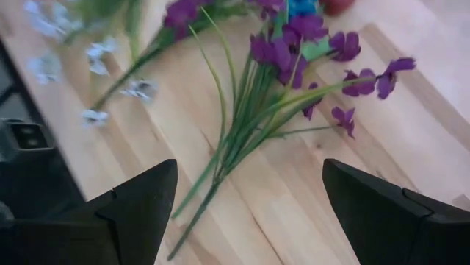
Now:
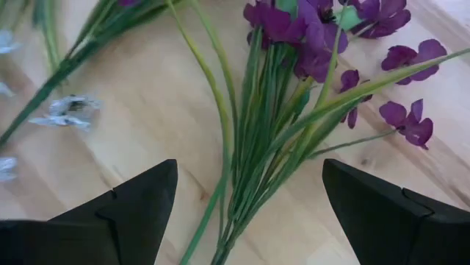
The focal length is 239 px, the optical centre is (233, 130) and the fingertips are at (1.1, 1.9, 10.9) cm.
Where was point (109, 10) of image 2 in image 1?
[169, 29]
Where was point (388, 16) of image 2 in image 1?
[350, 48]
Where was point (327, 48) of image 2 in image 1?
[291, 68]
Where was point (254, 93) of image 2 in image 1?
[247, 89]
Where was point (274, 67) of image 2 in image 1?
[260, 76]
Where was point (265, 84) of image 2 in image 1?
[255, 84]
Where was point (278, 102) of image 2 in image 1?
[261, 98]
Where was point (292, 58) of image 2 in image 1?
[274, 71]
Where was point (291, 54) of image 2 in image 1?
[273, 69]
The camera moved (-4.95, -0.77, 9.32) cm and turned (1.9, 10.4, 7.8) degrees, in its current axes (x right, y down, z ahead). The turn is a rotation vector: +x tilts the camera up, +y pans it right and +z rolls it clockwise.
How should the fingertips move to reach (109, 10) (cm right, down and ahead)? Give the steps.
Same point in image 1: (169, 29)
Lens distortion: small
Without the rotation = (169, 29) rotated by (-1.9, -10.4, -7.8) degrees = (107, 44)
Shift in y = 44 - 10 = 34 px
Pixels from centre = 44 - 130 = -86 px
Depth = (focal length × move down - pixels from centre × move ahead) / shift = (239 × (-0.77) - (-86) × 9.32) / 34 = (-184.03 - (-801.52)) / 34 = 617.49 / 34 = 18.2 cm
Right of the camera ≈ -9.6 cm
Down from the camera ≈ -9.2 cm
Offset = (right, down, depth) - fingertips = (-9.6, -9.2, 18.2) - (1.1, 1.9, 10.9) = (-10.7, -11.1, 7.3) cm
Between the fingers? no
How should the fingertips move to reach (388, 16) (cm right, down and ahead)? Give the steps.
Same point in image 1: (350, 48)
Lens distortion: small
Without the rotation = (350, 48) rotated by (-1.9, -10.4, -7.8) degrees = (289, 50)
Shift in x = 289 - 388 = -99 px
Pixels from centre = 289 - 233 = 56 px
Depth = (focal length × move right - pixels from centre × move ahead) / shift = (239 × (-4.95) - 56 × 9.32) / (-99) = (-1183.05 - 521.92) / (-99) = -1704.97 / (-99) = 17.2 cm
Right of the camera ≈ 11.3 cm
Down from the camera ≈ -8.3 cm
Offset = (right, down, depth) - fingertips = (11.3, -8.3, 17.2) - (1.1, 1.9, 10.9) = (10.2, -10.2, 6.3) cm
Between the fingers? no
